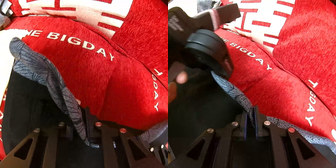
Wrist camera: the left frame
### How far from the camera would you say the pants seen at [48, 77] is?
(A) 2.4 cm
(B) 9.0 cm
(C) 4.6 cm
B

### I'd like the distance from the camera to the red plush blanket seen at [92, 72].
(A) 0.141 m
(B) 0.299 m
A

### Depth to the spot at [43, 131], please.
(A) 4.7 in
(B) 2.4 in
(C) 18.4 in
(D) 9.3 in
B

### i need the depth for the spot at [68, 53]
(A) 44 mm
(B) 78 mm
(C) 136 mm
C

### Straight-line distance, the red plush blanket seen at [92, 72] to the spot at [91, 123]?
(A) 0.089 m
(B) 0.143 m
A

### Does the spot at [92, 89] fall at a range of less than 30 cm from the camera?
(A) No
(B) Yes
B

